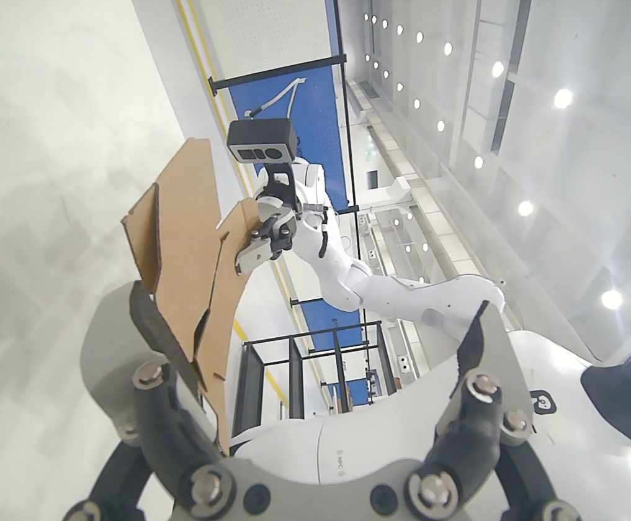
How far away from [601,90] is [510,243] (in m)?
2.260

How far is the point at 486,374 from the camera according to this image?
8.0 centimetres

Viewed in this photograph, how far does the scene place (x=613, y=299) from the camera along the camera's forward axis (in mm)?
3246

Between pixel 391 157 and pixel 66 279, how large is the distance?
285.97 inches

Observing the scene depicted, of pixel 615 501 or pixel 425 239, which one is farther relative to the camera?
pixel 425 239

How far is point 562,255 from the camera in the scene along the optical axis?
3.822m

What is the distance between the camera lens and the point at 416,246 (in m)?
6.354

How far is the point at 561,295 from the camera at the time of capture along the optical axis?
3.896 m

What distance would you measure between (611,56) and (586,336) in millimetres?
3234

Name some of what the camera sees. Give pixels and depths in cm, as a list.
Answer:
- carton (184,256): 19.8 cm

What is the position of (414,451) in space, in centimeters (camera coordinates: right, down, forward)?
(14.1, 27.2, 39.0)

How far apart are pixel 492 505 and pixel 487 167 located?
18.263 ft

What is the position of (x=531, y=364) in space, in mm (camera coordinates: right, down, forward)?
(295, 141, 376)

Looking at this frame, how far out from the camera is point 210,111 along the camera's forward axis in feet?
8.923

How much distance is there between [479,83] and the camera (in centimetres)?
470.9

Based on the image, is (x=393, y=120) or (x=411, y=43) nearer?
(x=411, y=43)

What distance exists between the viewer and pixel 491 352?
91mm
